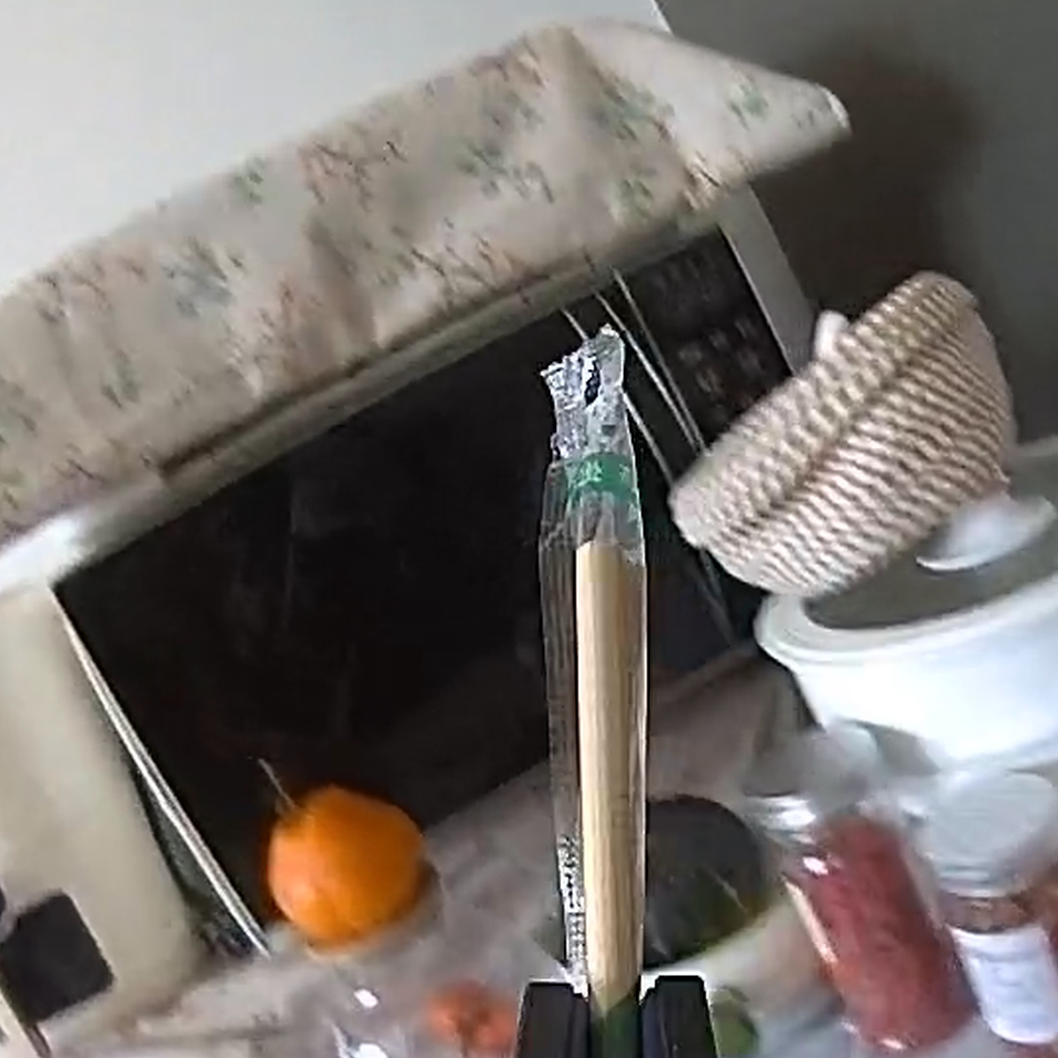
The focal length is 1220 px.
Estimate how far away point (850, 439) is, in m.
0.489
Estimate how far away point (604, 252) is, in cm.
65.5
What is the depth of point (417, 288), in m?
0.624
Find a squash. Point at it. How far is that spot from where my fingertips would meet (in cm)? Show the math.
Where the fingertips would meet: at (630, 1041), depth: about 12.9 cm
Squash: at (343, 864), depth: about 57.7 cm
Forward = object depth - fingertip depth = 57.7 - 12.9 = 44.8 cm
Right of the fingertips: about -13.6 cm
Down from the fingertips: about 4.0 cm
Total distance = sqrt(forward^2 + right^2 + down^2) = sqrt(44.8^2 + (-13.6)^2 + 4.0^2) = 47.0 cm
